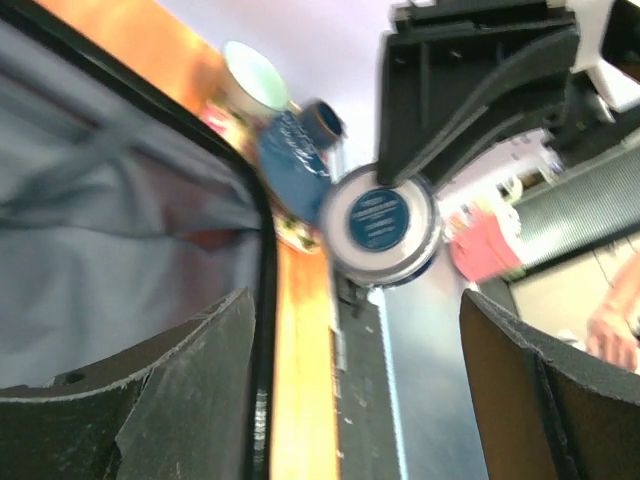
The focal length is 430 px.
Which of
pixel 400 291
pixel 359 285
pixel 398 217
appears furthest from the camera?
pixel 400 291

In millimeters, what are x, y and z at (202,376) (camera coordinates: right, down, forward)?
(-26, 31, 100)

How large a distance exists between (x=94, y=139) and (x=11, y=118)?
0.179 feet

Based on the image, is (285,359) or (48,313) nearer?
(48,313)

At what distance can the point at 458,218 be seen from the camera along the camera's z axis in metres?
1.000

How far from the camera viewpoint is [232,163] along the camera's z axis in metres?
0.418

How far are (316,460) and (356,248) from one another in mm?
350

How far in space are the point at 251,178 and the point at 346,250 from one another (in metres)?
0.227

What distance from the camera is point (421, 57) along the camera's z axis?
226mm

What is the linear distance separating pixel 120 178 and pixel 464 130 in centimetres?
30.3

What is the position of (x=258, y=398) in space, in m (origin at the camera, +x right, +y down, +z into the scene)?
(-0.043, 0.114, 0.313)

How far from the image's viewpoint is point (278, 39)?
730 millimetres

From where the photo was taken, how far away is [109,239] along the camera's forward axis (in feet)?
1.235

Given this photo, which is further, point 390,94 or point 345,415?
point 345,415

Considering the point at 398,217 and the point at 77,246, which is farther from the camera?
the point at 77,246

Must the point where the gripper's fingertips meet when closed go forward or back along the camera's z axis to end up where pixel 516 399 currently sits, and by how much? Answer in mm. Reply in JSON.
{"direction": "back", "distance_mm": 58}

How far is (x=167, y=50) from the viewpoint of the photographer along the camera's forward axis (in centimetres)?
59.4

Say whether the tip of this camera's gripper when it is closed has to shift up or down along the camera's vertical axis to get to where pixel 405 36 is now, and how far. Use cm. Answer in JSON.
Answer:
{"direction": "up", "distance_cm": 12.8}

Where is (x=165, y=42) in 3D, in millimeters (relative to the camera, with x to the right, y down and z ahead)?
(-205, -264, 598)

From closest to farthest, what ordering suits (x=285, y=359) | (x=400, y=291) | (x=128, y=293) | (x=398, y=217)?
(x=398, y=217) < (x=128, y=293) < (x=285, y=359) < (x=400, y=291)

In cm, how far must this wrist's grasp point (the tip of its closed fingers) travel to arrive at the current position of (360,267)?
6.5

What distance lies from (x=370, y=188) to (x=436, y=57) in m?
0.080

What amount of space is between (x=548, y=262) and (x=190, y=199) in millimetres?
4494

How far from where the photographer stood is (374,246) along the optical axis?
214 mm

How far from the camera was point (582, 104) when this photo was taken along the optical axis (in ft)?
1.514

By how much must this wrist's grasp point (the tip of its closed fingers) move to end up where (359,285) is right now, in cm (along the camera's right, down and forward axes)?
(5.2, 5.4, 54.1)

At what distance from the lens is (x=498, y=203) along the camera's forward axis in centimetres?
102.5
